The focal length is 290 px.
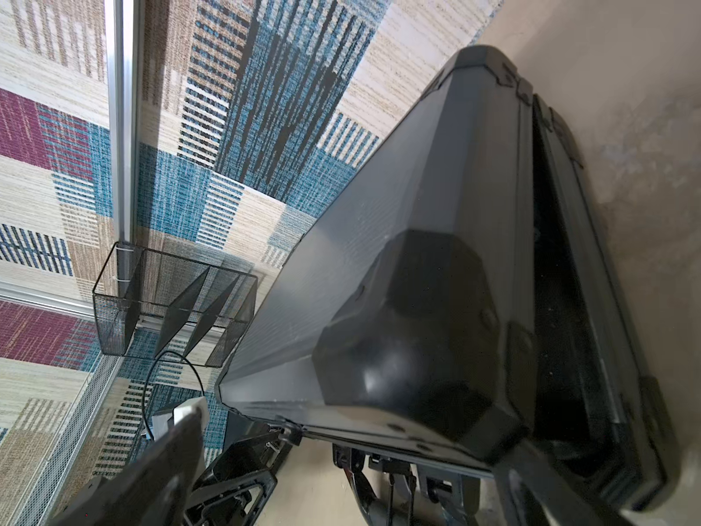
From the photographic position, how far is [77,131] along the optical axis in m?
0.469

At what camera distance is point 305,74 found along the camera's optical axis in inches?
16.40

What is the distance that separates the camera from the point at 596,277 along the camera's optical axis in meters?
0.144

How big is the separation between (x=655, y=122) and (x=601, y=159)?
2.8 centimetres

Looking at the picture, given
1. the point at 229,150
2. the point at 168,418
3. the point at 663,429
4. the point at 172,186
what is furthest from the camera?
the point at 172,186

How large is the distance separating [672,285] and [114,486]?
22.9 centimetres

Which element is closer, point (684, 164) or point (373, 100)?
point (684, 164)

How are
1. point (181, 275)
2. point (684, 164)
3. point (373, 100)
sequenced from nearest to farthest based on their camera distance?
point (684, 164)
point (373, 100)
point (181, 275)

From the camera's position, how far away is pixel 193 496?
10.69 inches

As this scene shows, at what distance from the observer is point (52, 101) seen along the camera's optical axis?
0.434 m

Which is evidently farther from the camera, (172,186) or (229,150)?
(172,186)

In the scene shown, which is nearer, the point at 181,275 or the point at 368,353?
the point at 368,353

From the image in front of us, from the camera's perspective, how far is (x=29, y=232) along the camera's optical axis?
0.633m

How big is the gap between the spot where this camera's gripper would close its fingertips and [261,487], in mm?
266

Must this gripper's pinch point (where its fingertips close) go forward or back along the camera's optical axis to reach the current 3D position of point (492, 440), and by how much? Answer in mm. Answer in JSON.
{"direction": "back", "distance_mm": 23}

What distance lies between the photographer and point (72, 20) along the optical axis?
36.2cm

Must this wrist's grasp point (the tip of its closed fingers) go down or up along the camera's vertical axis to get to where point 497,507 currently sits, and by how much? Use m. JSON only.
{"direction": "down", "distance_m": 0.093}

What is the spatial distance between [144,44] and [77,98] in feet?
0.504

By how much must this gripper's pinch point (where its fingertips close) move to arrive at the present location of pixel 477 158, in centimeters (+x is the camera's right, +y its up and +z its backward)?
(4.8, 8.6, -1.5)

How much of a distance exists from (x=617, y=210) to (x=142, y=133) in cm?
60.9

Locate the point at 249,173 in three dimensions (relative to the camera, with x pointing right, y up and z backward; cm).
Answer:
(-18.8, 15.5, -54.4)

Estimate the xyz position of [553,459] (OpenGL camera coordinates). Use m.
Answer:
(0.050, -0.045, -0.074)

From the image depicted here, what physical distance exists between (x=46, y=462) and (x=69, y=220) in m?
0.536

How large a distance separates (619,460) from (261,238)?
0.651m

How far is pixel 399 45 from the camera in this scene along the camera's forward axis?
1.272ft

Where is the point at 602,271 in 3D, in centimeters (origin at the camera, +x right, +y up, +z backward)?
(12.7, -0.4, -15.1)

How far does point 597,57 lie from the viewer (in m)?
0.217
